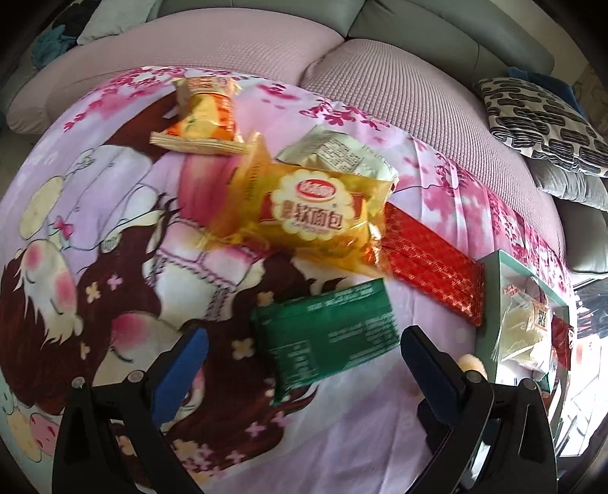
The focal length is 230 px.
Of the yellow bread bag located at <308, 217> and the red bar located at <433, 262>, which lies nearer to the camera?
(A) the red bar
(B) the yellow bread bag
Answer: (B)
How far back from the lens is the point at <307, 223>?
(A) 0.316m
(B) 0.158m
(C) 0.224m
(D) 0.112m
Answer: (D)
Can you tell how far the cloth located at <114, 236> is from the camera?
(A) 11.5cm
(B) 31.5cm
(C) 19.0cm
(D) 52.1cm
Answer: (A)
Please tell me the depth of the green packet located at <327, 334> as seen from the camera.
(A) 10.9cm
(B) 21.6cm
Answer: (A)
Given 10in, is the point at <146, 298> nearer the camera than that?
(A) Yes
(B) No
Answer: (A)
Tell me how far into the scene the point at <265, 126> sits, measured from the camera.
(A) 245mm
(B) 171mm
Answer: (B)
